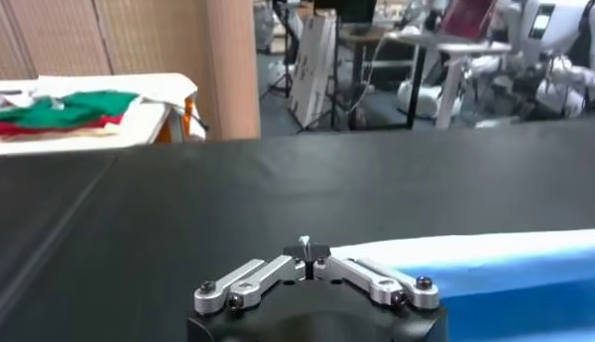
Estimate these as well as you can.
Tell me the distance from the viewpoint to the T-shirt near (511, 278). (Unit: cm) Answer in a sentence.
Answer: The T-shirt near (511, 278) lies at roughly 25.3 cm from the camera.
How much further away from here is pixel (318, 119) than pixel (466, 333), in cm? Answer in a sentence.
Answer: The range offset of pixel (318, 119) beyond pixel (466, 333) is 227.7 cm.
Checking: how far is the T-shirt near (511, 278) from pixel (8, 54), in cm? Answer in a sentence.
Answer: The direct distance between the T-shirt near (511, 278) and pixel (8, 54) works out to 218.2 cm.
